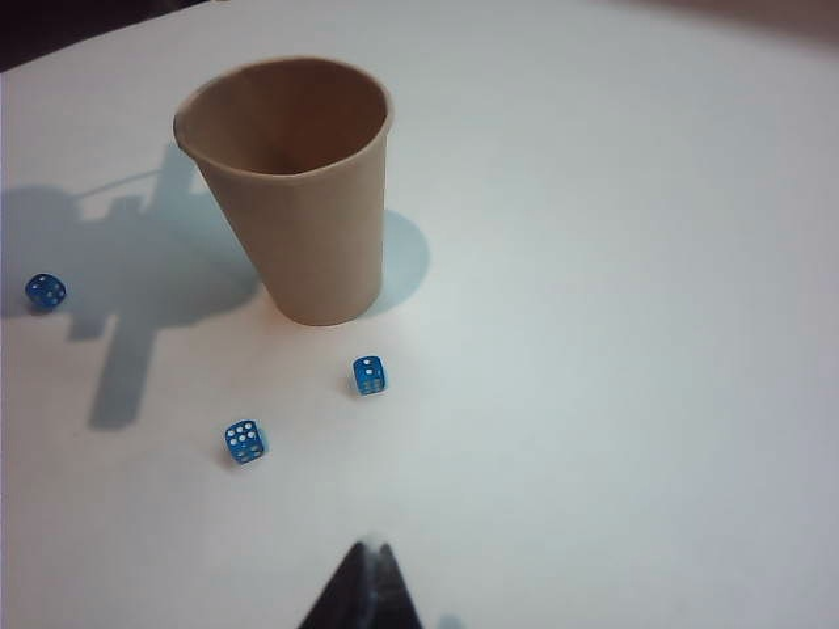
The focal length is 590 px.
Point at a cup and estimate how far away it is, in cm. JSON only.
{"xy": [283, 136], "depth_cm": 25.5}
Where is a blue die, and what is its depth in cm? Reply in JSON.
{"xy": [369, 370], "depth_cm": 24.2}
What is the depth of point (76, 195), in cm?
33.3
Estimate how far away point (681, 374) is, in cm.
24.9
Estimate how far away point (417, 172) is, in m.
0.34
